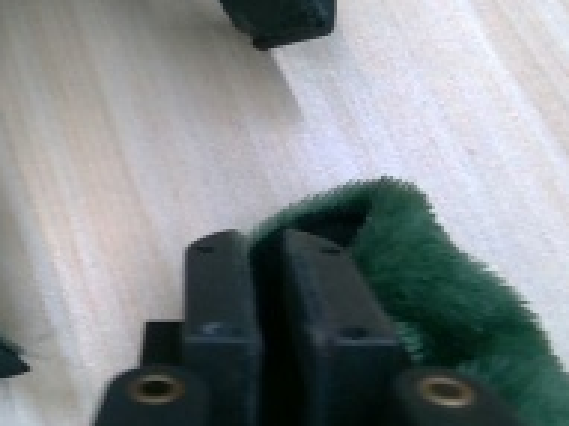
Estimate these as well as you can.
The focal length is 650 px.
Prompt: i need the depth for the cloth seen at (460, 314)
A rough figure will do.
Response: 0.09 metres

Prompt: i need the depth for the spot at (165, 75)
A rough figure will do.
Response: 0.13 metres

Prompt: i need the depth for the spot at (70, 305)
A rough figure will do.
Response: 0.11 metres

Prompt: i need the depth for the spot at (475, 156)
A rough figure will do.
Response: 0.13 metres

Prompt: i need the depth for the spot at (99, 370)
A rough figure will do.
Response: 0.11 metres

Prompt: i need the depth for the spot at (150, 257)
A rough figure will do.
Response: 0.12 metres

